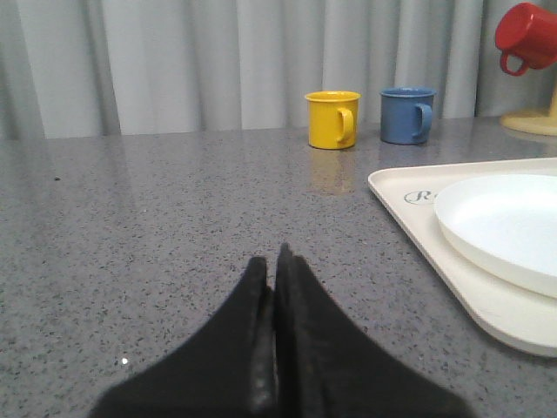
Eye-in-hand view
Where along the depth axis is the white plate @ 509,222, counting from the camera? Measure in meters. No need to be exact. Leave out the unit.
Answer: 0.36
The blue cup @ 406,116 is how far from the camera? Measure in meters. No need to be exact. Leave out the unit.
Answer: 0.59
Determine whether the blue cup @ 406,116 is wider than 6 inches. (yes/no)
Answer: No.
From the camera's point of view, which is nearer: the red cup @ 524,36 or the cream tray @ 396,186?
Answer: cream tray
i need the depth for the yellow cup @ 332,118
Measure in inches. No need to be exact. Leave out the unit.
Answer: 22
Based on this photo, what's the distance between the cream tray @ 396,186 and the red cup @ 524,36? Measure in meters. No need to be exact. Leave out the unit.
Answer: 0.33
